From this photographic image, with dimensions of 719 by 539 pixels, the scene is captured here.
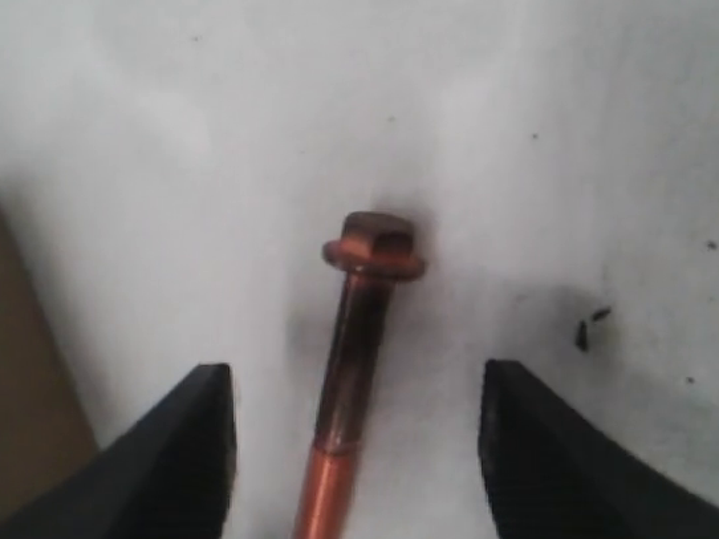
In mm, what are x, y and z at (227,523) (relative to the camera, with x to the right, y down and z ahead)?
(-31, 59, 157)

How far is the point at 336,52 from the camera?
0.447 feet

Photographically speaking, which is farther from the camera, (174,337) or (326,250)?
(174,337)

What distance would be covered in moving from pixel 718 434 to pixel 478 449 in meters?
0.042

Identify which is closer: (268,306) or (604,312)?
(604,312)

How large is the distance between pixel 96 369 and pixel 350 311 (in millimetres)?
76

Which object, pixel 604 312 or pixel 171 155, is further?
pixel 171 155

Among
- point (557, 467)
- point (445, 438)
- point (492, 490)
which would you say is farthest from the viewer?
point (445, 438)

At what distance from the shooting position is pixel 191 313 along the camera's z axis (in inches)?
6.10

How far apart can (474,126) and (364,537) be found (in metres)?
0.090

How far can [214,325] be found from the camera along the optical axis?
15.3 cm

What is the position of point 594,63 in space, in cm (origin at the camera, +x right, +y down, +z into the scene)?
(4.3, -3.8, 12.0)

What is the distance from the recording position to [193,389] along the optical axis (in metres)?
0.104

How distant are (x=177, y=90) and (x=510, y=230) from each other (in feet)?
0.271

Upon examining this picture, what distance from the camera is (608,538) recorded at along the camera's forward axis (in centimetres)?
7.0

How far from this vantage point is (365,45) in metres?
0.134

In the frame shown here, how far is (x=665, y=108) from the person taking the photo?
11.7cm

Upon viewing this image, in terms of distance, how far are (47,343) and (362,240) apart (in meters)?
0.096

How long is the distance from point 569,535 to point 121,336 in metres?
0.118

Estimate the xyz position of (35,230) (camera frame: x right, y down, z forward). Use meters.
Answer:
(-0.084, -0.010, 0.169)

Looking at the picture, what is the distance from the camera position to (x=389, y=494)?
143mm

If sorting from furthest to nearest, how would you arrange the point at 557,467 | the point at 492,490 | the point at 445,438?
1. the point at 445,438
2. the point at 492,490
3. the point at 557,467

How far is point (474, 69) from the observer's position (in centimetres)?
12.7
